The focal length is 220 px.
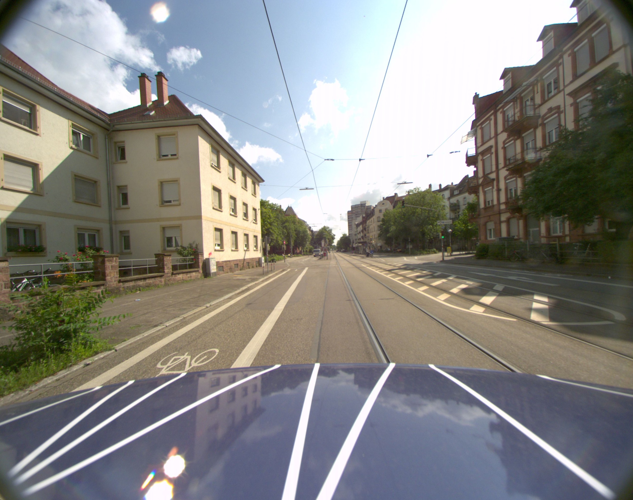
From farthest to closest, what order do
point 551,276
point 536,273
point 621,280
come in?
point 536,273, point 551,276, point 621,280

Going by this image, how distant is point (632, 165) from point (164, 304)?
1832cm

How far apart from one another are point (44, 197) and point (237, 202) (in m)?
11.1

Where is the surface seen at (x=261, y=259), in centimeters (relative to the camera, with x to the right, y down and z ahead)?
(-631, 80, 2513)

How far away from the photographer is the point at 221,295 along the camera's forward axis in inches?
366

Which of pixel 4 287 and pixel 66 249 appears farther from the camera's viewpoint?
pixel 66 249

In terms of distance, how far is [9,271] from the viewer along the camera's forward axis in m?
5.84

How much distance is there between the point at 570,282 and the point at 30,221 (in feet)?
77.4

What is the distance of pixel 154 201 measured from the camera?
14465 millimetres

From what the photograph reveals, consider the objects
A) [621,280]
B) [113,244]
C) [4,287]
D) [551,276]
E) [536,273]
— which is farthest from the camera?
[113,244]

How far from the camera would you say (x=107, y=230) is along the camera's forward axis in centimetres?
1418

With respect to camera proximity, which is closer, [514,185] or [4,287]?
[4,287]

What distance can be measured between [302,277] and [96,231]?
42.1ft

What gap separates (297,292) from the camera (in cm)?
901

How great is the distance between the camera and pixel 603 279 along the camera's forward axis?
859 centimetres

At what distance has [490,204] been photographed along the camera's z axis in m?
25.0

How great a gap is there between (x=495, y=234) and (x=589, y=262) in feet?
45.7

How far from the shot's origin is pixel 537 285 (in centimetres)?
830

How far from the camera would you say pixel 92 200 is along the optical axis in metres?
13.5

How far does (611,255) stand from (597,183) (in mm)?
3360

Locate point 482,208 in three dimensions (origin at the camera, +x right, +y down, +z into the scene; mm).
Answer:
(19236, -5140, 25993)

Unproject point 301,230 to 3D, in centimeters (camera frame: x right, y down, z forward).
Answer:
(-519, -730, 7245)

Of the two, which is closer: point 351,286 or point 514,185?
point 351,286
